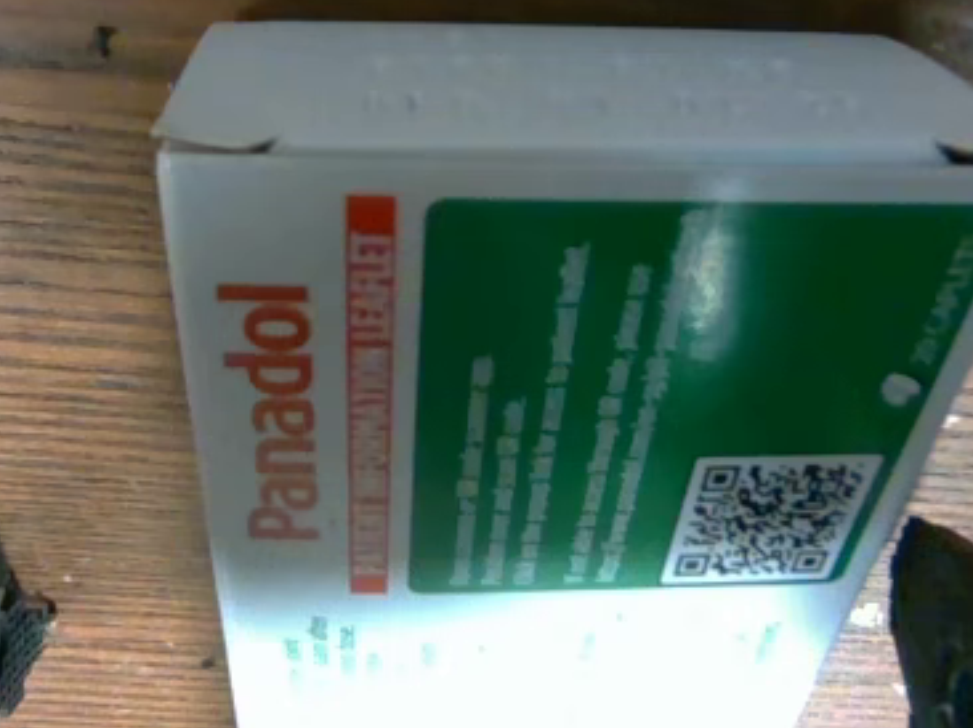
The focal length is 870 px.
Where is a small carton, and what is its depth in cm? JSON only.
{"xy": [594, 267], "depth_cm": 4.9}
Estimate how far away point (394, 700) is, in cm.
7.3
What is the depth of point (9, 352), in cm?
8.2
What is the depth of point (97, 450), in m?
0.09
